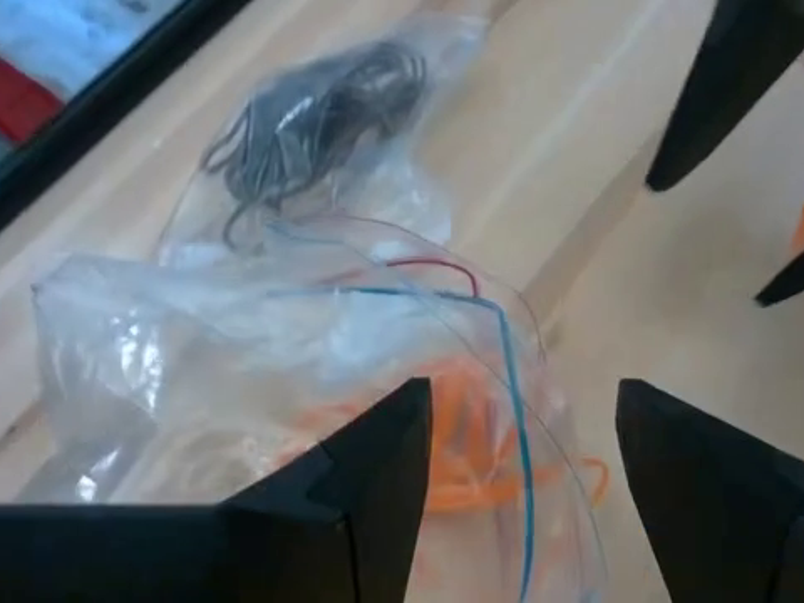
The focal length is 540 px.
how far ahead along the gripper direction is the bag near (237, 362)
9.7 cm
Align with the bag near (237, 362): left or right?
Left
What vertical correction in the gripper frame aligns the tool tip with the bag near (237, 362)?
3.8 cm down
